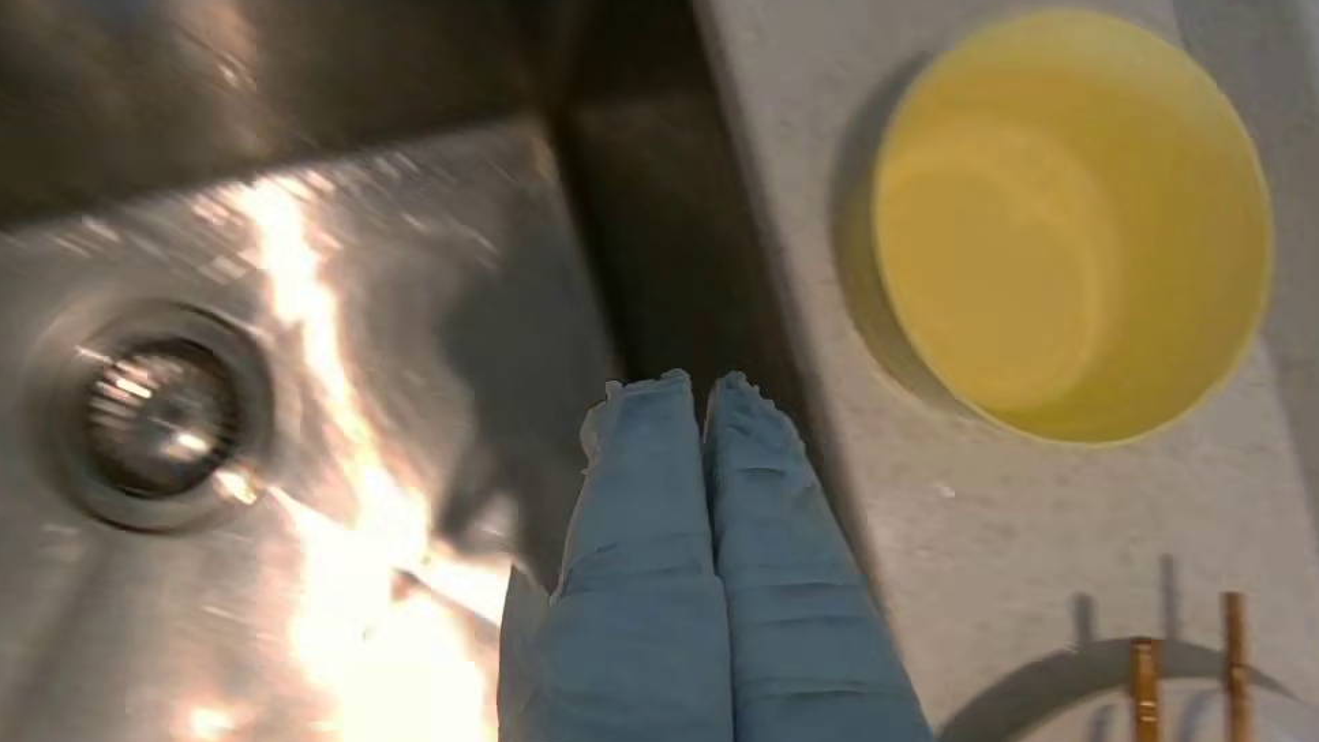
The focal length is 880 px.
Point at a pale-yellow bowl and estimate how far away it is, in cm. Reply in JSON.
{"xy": [1070, 186], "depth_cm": 29.9}
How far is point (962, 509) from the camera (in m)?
0.29
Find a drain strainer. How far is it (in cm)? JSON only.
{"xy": [160, 394], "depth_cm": 45.3}
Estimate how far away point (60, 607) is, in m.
0.44
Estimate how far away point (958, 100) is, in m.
0.28
